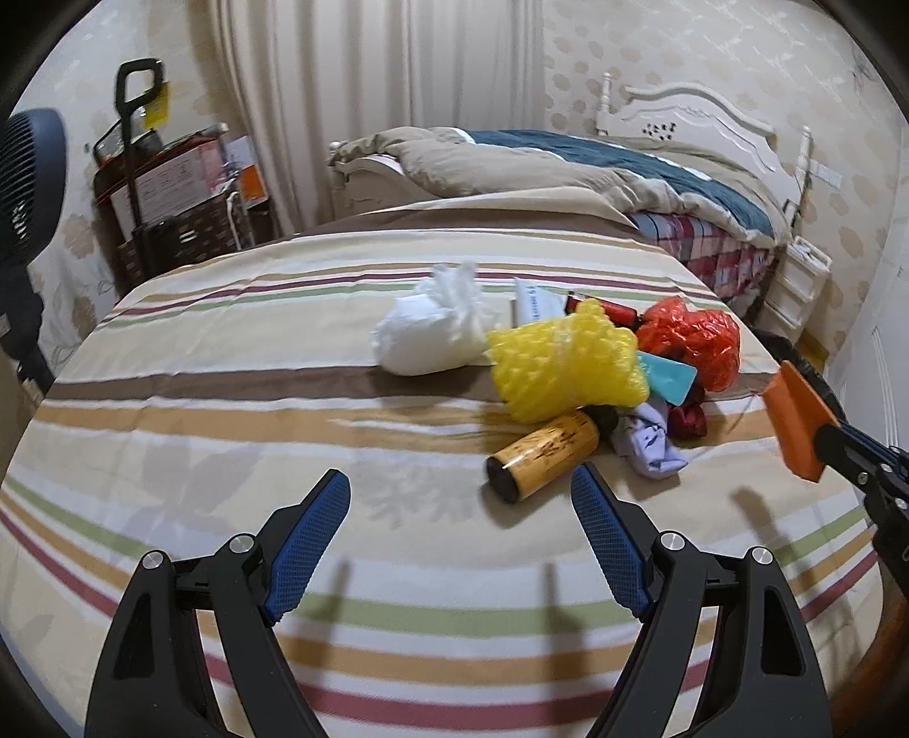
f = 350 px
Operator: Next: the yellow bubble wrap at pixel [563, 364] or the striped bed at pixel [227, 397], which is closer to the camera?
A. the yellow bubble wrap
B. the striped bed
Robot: A.
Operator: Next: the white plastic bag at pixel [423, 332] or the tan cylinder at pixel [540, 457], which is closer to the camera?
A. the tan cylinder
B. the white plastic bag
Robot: A.
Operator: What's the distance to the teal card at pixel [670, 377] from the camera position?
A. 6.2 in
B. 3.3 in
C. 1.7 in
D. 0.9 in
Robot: A.
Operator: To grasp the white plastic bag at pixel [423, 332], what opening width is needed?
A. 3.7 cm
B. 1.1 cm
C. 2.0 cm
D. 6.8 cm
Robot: D.
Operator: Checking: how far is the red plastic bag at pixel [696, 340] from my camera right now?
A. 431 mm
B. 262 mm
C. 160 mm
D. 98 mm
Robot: C.
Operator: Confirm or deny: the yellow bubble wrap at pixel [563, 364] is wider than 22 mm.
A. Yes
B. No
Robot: A.
